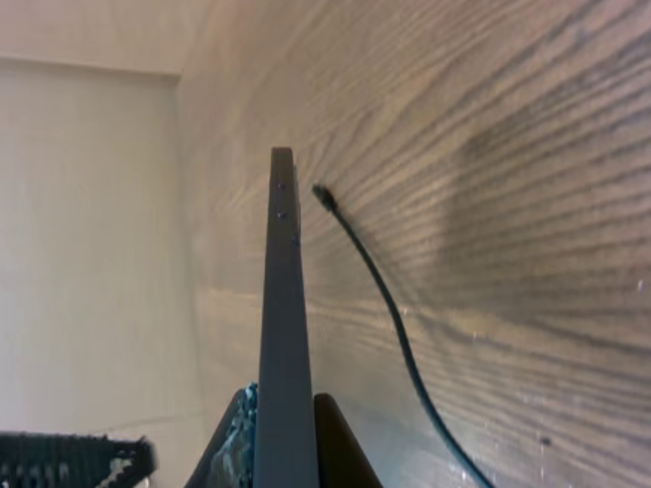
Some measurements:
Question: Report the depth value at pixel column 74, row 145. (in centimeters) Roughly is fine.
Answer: 85

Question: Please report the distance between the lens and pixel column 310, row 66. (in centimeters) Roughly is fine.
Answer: 37

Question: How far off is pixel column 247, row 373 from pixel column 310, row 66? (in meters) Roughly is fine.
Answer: 0.38

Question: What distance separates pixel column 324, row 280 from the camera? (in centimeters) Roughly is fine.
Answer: 38

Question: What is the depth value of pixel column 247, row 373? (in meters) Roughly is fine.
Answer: 0.59

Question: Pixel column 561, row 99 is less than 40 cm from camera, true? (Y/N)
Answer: Y

